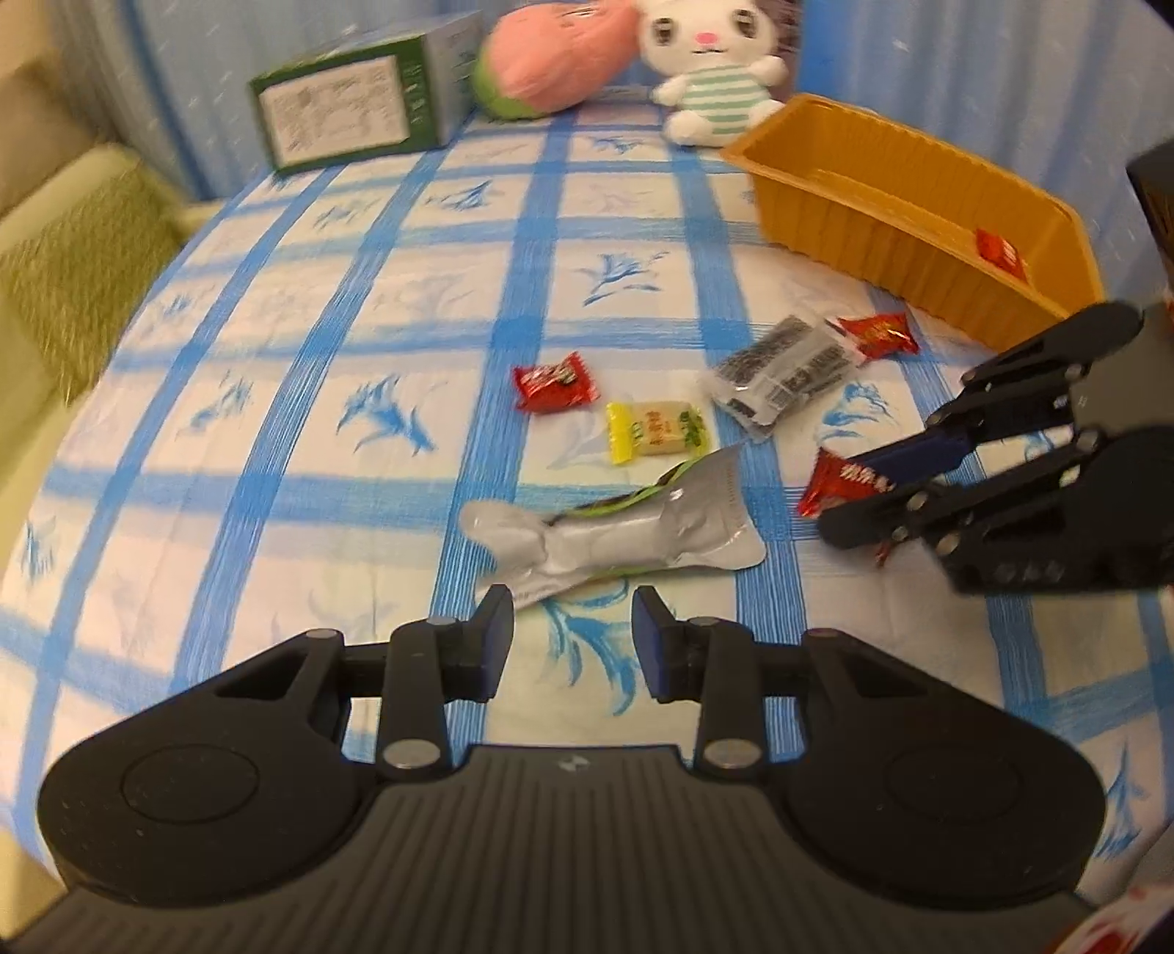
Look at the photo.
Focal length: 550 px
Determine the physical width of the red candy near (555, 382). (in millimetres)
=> 22 mm wide.
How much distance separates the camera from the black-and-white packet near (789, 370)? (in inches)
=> I'd say 9.4 in.
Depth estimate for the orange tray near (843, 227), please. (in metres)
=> Close to 0.281 m.
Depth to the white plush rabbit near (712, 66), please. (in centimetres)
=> Roughly 37.8 cm from the viewpoint.
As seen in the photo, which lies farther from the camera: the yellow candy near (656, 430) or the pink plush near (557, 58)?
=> That's the pink plush.
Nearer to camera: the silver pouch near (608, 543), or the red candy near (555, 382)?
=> The silver pouch.
